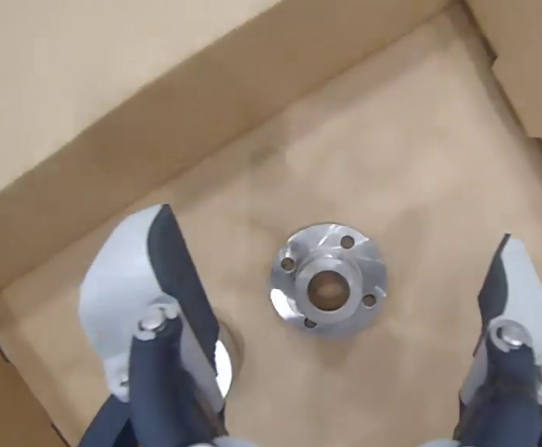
(1) What depth does the camera see the silver flange near x=330, y=286 at?
Solution: roughly 7.1 in
